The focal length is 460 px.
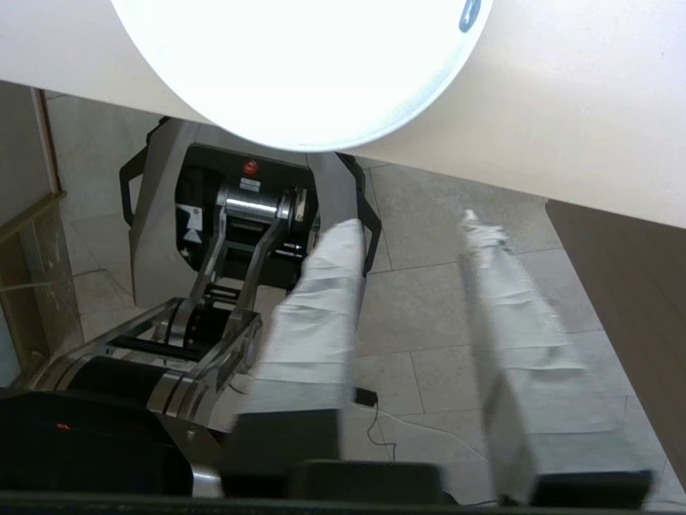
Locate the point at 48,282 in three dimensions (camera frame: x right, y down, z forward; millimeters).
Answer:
(-934, 79, 1521)

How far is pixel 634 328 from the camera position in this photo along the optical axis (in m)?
0.70

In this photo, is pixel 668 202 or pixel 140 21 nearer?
pixel 140 21

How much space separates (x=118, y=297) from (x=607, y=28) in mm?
1700

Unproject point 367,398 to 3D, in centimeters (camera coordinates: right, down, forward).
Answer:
(9.6, 52.2, 169.1)

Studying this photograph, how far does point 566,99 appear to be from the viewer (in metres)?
0.19

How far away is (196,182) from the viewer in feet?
3.44

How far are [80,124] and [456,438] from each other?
1.67 meters

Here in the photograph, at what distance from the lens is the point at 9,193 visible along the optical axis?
1.19m

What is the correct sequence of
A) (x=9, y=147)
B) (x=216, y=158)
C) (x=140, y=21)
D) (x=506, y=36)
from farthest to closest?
(x=9, y=147) → (x=216, y=158) → (x=506, y=36) → (x=140, y=21)

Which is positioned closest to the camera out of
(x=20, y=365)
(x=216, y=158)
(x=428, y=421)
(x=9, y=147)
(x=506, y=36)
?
(x=506, y=36)

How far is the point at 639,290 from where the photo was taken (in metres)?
0.69

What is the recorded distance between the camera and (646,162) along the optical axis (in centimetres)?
19.9

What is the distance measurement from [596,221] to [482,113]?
766mm

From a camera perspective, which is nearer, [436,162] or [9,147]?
[436,162]

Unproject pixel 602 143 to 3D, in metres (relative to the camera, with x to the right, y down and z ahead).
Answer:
(0.117, -0.051, 0.197)

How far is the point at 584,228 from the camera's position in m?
0.88

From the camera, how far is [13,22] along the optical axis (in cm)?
19.8

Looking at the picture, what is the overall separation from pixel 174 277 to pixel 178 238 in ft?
0.34

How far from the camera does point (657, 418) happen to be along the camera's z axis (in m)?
0.63

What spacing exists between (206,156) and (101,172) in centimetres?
50.8

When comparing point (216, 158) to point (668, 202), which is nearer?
point (668, 202)

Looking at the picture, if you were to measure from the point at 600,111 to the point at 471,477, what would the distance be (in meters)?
2.10
